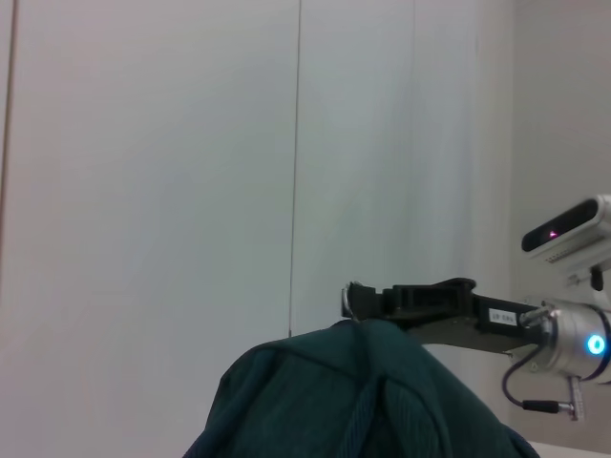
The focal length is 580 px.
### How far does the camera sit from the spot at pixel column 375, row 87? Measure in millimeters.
Estimated at 911 millimeters.

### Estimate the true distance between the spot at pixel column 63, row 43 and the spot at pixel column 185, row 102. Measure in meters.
That's roughly 0.135 meters.

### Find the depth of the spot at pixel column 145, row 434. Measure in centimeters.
Approximately 53.9 centimeters.

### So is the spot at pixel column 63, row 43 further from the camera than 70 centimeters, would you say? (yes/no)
no

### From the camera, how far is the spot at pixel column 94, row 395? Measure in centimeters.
49.2 centimeters from the camera.

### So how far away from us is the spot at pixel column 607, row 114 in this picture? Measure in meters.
About 1.516 meters.

